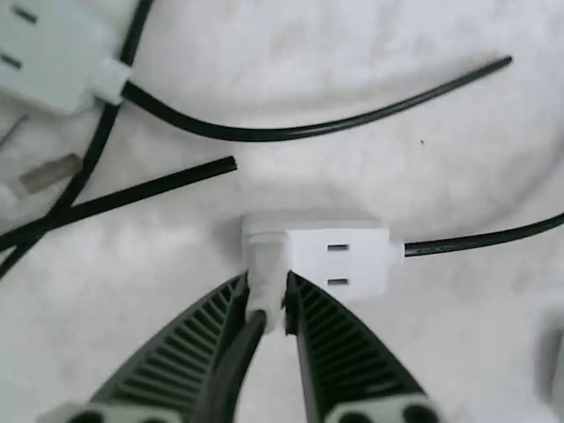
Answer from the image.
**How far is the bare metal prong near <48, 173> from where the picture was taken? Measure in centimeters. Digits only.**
12.5

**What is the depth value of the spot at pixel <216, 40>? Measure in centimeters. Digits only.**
13.1

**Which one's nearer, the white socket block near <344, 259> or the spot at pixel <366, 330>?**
spot at pixel <366, 330>

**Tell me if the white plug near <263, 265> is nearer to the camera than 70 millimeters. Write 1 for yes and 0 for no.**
0

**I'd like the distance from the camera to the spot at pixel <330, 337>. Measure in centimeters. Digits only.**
10.0

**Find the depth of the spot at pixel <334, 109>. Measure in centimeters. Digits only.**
14.1

